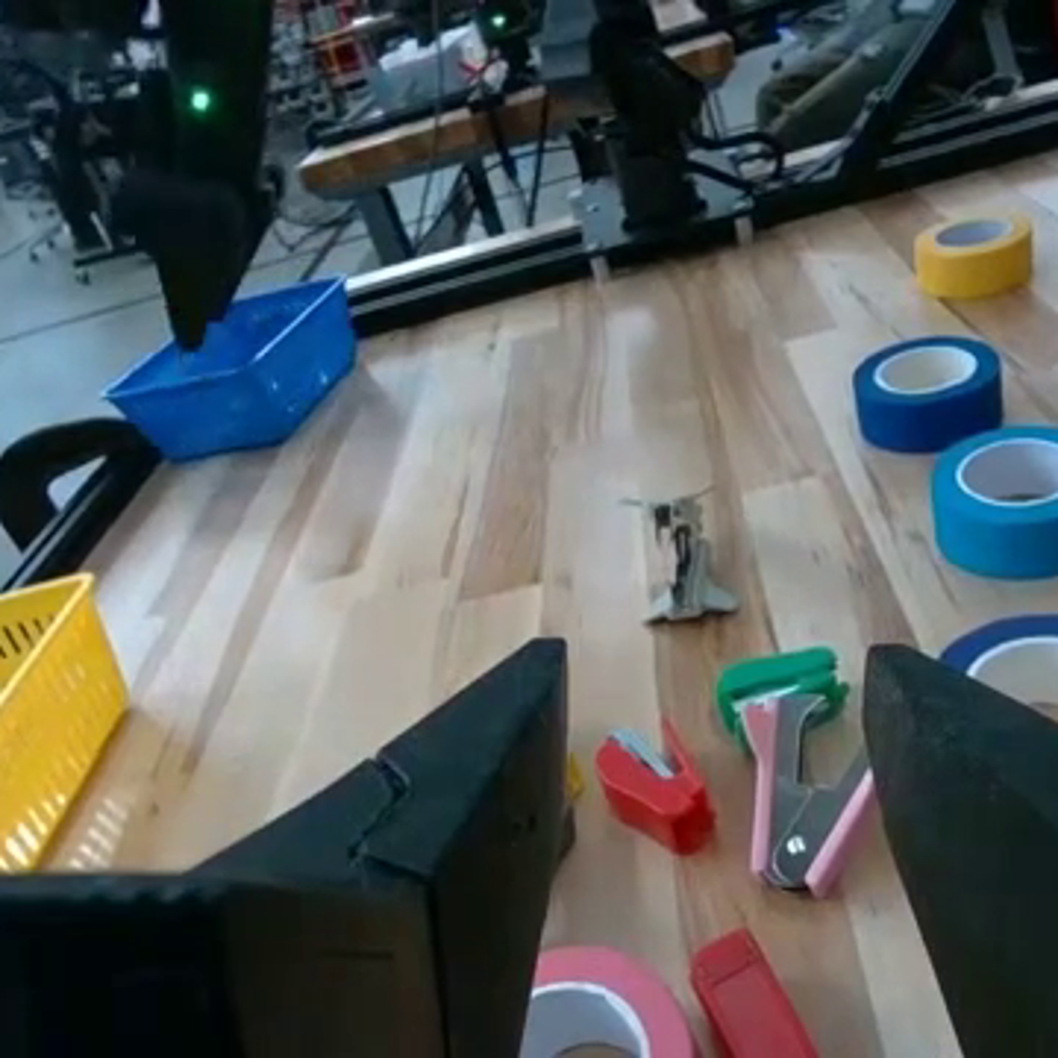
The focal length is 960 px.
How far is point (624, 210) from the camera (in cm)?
71.3
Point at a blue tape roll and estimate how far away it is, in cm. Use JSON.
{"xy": [1056, 659], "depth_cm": 26.6}
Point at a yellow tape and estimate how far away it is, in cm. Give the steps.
Position in the image: (977, 248)
Endpoints: (914, 262), (1029, 254)
Span in the image = √((1029 - 914)² + (262 - 254)²) = 115 px
Physical span ≈ 5.9 cm
Distance from the camera = focal length × physical span / span in the image = 960 × 5.9 / 115 = 49.3 cm
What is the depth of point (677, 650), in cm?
34.2
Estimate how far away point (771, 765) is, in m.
0.268
